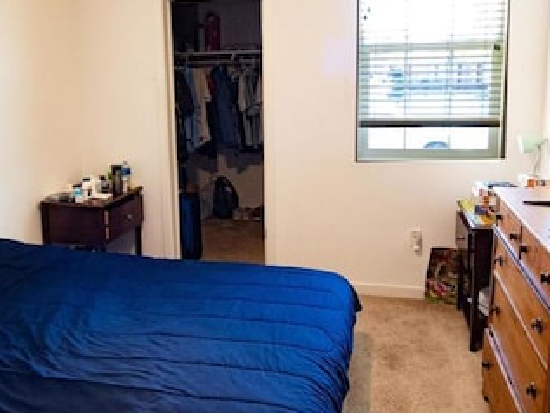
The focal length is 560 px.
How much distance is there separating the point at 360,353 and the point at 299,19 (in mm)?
2081

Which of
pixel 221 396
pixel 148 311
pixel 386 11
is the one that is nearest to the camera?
pixel 221 396

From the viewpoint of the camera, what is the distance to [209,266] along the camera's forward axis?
281 centimetres

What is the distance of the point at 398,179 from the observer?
12.1 ft

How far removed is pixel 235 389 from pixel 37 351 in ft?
2.52

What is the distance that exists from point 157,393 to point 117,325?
53 centimetres

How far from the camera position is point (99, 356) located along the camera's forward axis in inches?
76.8

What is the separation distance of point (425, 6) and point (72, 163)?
263 cm

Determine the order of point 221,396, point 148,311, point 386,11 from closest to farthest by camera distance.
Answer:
point 221,396, point 148,311, point 386,11

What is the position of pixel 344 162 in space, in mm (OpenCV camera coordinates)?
(455, -300, 3716)

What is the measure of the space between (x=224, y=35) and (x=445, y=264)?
10.4 feet

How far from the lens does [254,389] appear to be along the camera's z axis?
1.73m

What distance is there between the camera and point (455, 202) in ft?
11.9

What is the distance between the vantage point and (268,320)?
2205 mm

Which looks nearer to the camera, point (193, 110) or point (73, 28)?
point (73, 28)

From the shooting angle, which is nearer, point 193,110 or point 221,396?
point 221,396

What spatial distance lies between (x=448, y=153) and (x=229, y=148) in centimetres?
255

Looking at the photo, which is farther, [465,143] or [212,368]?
[465,143]

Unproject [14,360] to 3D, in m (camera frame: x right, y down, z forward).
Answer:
(-0.91, 0.53, 1.92)

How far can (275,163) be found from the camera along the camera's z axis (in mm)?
3784

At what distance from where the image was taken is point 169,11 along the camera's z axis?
380 cm

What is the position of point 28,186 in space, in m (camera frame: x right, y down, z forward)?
(-1.58, -0.13, 3.47)

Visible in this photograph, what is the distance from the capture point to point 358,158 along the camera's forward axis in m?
3.71
